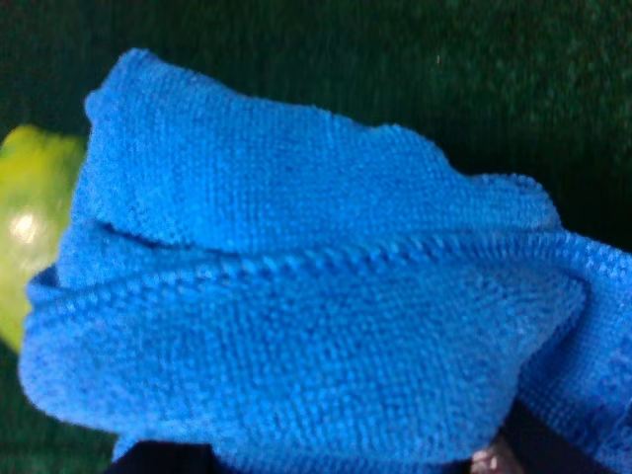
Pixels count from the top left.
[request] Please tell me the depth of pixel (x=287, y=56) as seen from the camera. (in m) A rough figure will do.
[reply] 0.22
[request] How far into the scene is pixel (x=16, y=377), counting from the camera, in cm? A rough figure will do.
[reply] 26
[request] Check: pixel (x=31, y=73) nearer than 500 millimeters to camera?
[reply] yes
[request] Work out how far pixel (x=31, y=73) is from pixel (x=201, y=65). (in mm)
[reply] 69
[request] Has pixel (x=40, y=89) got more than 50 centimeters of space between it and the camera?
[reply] no
